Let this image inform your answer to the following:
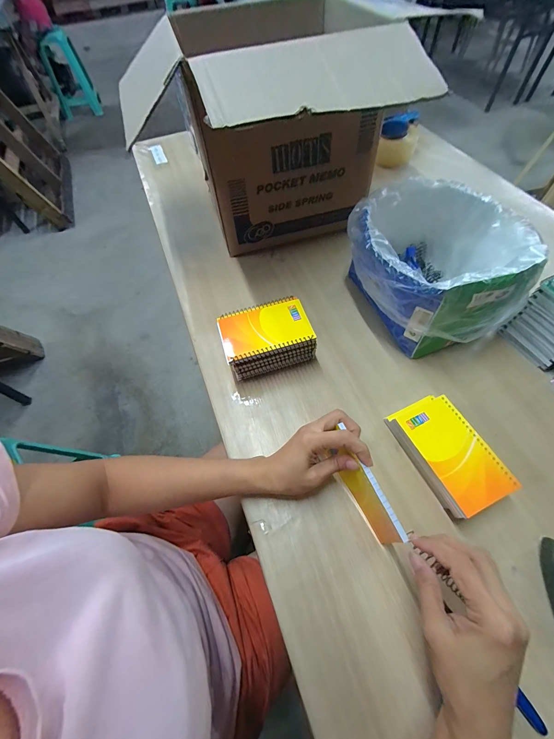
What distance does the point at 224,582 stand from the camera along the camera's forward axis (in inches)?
17.71

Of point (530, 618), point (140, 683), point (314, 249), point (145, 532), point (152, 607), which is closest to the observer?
point (140, 683)

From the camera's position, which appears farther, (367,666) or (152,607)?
(367,666)

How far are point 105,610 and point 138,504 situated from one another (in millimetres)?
158

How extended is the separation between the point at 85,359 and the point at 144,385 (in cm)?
48.4

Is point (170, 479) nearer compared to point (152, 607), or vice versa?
point (152, 607)

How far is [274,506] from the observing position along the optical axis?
371 mm

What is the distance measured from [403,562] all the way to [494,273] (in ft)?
1.219

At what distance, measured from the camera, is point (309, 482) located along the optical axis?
1.049ft

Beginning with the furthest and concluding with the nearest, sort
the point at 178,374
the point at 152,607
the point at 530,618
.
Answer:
1. the point at 178,374
2. the point at 530,618
3. the point at 152,607

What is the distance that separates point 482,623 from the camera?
208 millimetres

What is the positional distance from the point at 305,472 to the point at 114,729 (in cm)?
21.7

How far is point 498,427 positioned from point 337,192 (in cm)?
50.1

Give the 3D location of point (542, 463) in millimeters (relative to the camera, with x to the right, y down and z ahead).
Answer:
(356, 126, 387)

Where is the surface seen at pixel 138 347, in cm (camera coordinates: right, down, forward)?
(-82.4, -13.3, 171.9)

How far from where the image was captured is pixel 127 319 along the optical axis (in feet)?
6.205

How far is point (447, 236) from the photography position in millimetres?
522

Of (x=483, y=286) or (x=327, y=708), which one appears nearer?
(x=327, y=708)

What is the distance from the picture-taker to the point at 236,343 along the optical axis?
16.45 inches

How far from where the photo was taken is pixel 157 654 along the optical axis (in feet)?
0.653

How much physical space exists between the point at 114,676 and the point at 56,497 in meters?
0.161

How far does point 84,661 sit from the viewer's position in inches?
6.76

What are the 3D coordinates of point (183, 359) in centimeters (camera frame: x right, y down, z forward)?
(-52.0, -5.7, 160.1)
